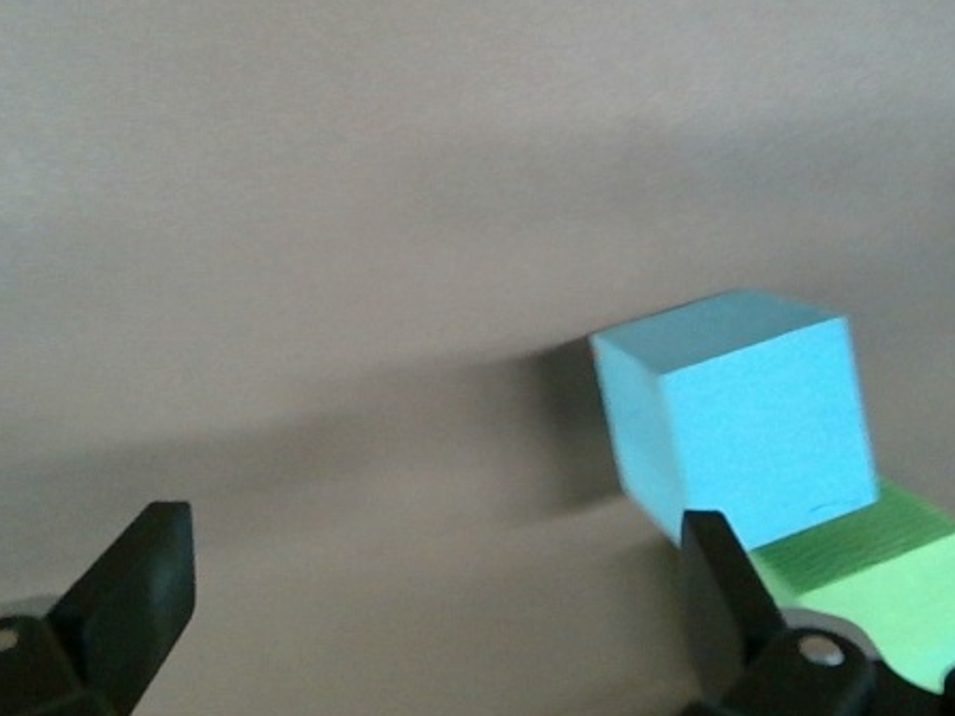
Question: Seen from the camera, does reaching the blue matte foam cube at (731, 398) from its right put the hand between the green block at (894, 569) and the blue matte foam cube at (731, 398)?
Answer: Yes

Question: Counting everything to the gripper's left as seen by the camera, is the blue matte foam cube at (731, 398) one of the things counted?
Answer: No

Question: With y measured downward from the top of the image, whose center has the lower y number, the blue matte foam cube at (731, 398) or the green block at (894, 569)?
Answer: The blue matte foam cube

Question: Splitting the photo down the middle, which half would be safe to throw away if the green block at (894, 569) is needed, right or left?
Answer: Left

